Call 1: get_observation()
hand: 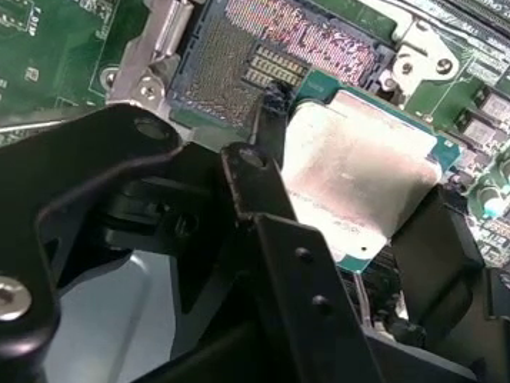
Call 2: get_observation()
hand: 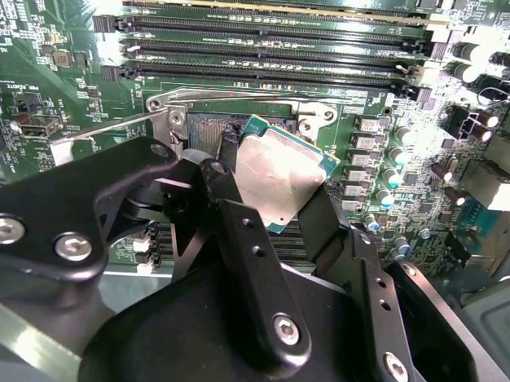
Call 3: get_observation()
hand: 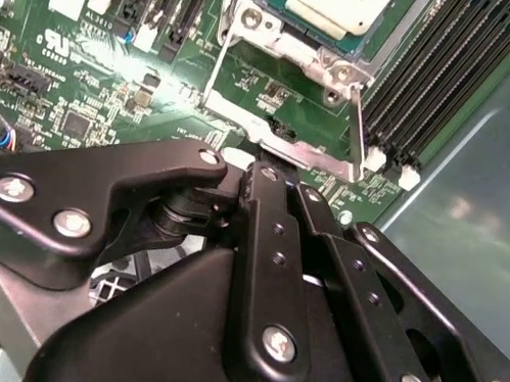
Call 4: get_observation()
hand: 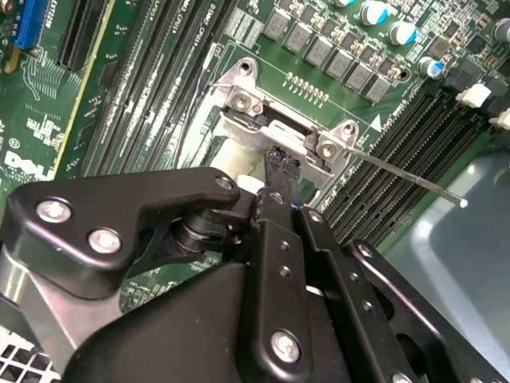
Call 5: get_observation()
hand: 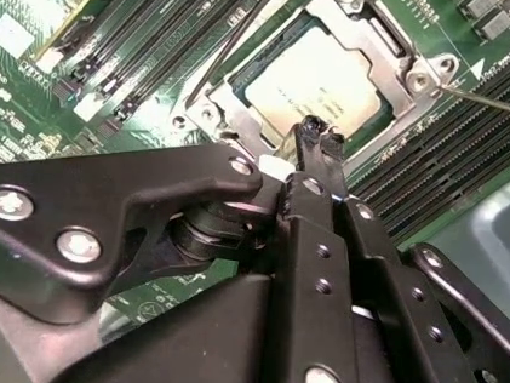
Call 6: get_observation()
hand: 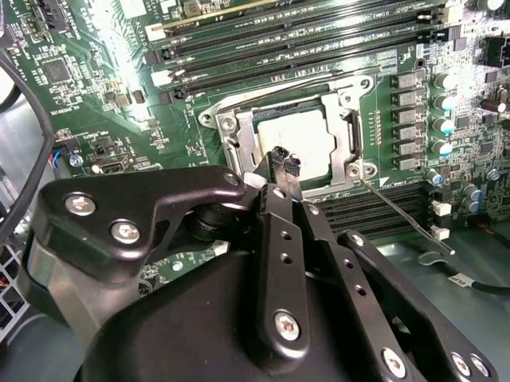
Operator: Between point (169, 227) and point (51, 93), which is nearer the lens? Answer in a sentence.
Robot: The closer one is point (169, 227).
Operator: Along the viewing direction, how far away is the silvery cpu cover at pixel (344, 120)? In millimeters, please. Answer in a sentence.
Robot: I'd say 189 mm.
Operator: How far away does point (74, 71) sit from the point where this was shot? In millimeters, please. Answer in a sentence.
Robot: It's about 174 mm away.
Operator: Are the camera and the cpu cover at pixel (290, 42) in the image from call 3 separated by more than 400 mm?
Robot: No.
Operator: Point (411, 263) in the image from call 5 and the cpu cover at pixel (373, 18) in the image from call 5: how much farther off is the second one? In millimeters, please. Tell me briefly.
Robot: Something like 57 mm.
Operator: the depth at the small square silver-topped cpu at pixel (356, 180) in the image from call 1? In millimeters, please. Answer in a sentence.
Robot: That's 146 mm.
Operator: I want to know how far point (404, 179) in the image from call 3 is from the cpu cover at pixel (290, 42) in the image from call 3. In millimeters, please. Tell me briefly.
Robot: Roughly 84 mm in a straight line.
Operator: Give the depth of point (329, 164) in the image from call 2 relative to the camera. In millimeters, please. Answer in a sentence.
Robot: Its depth is about 148 mm.
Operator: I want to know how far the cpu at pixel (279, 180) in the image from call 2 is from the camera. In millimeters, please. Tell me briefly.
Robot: Looks like 146 mm.
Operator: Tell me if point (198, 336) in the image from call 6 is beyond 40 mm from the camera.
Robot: Yes.
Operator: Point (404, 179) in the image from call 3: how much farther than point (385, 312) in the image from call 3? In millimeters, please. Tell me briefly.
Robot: Roughly 107 mm.
